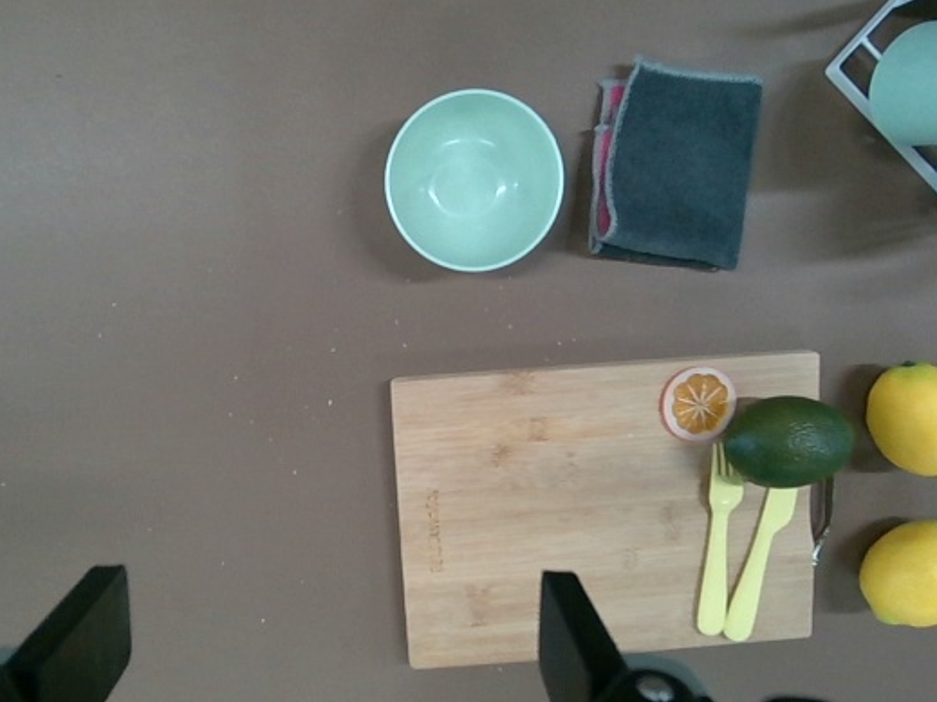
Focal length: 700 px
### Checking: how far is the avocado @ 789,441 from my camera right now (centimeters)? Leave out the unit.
47.8

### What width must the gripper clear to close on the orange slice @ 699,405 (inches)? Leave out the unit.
2.3

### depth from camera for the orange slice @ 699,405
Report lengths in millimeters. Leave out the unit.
531

